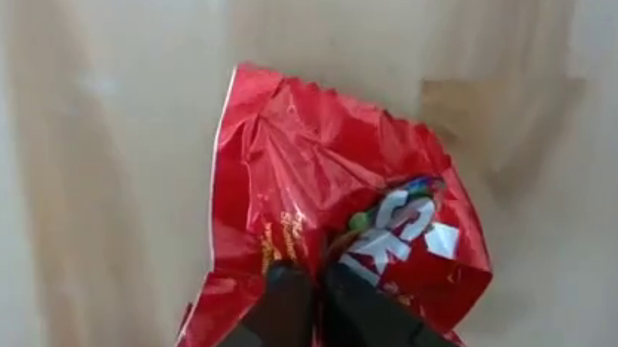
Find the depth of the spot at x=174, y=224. About 110 mm
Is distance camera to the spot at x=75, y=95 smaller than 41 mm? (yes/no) No
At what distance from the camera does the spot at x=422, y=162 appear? About 101 mm
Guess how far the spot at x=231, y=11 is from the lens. About 101 mm
